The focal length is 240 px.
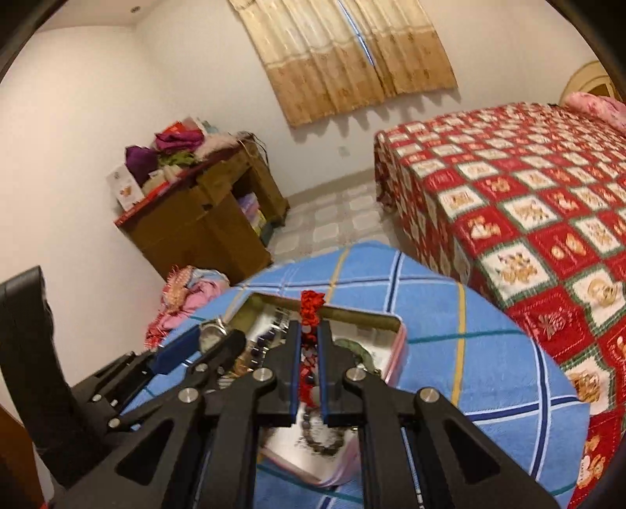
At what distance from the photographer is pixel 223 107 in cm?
164.9

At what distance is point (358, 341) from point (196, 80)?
232.8 cm

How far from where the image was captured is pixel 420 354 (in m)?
0.192

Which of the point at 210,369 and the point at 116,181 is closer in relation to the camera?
the point at 210,369

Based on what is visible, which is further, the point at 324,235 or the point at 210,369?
the point at 324,235

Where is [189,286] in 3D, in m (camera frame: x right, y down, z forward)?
(-0.605, 0.098, 1.146)

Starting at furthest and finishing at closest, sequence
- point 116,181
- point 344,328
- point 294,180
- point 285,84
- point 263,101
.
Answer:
point 294,180 → point 263,101 → point 285,84 → point 116,181 → point 344,328

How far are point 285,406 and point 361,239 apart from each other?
1.427 metres

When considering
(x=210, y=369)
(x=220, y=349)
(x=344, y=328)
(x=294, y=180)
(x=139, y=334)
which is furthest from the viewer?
(x=294, y=180)

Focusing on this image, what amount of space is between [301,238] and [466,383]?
64.25 inches

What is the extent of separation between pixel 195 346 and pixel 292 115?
6.480 feet

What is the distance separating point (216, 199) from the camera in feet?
3.481

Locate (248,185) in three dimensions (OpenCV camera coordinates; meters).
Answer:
(-0.435, -0.623, 1.723)

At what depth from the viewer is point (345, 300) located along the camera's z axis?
0.279 meters

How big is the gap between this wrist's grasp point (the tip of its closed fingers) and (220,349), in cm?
5.8

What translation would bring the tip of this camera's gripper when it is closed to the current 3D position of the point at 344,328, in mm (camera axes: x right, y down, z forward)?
(40, 28, 117)

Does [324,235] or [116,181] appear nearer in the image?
[116,181]

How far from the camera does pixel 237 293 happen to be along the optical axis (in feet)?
1.266

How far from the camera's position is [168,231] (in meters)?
1.105

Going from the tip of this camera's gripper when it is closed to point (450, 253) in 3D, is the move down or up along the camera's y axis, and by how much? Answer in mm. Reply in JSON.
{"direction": "up", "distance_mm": 62}

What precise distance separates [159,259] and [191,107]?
145.1 centimetres

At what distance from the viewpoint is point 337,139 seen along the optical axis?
182.8cm

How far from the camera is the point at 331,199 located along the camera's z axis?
6.663ft

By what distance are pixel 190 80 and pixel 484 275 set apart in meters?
2.400

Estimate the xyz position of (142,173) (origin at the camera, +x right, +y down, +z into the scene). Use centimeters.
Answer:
(-92.7, -53.0, 105.3)

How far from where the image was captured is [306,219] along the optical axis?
6.348 feet

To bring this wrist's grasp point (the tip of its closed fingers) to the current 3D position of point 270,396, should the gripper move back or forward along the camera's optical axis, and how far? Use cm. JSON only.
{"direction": "back", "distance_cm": 5.8}
